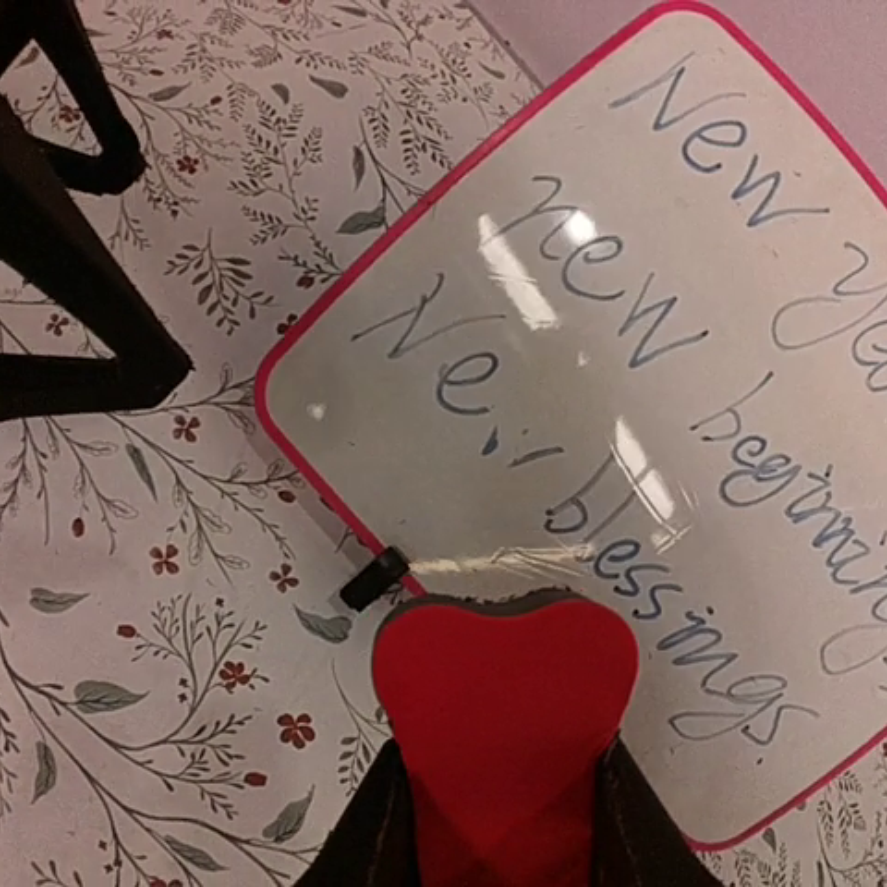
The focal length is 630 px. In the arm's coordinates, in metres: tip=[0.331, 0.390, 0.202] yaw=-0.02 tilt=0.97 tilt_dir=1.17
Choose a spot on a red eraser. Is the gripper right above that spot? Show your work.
Red eraser: at (501, 712)
Spot straight below the gripper: (503, 761)
Error right in the picture ≈ -0.008 m
Error up in the picture ≈ 0.009 m
Picture right, in the arm's axes = (cos(yaw), sin(yaw)) = (cos(-0.02), sin(-0.02)) = (1.000, -0.020)
Picture up, in the arm's axes = (-sin(yaw), cos(yaw)) = (0.020, 1.000)
Move = error right × picture right + error up × picture up = -0.008 × (1.000, -0.020) + 0.009 × (0.020, 1.000) = (-0.008, 0.009) m
New position = tip + move = (0.331, 0.390) + (-0.008, 0.009) = (0.323, 0.399) m
Distance to move = √((-0.008)² + 0.009²) = 0.012 m
Lined up (within 0.02 m)? 0.012 < 0.02, so yes
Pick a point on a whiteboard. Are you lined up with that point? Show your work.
Whiteboard: at (509, 353)
Spot straight below the gripper: (503, 761)
Error right in the picture ≈ 0.056 m
Error up in the picture ≈ 0.146 m
Picture right, in the arm's axes = (cos(yaw), sin(yaw)) = (cos(-0.02), sin(-0.02)) = (1.000, -0.020)
Picture up, in the arm's axes = (-sin(yaw), cos(yaw)) = (0.020, 1.000)
Move = error right × picture right + error up × picture up = 0.056 × (1.000, -0.020) + 0.146 × (0.020, 1.000) = (0.059, 0.145) m
New position = tip + move = (0.331, 0.390) + (0.059, 0.145) = (0.390, 0.535) m
Distance to move = √(0.059² + 0.145²) = 0.157 m
Lined up (within 0.02 m)? 0.157 ≥ 0.02, so no
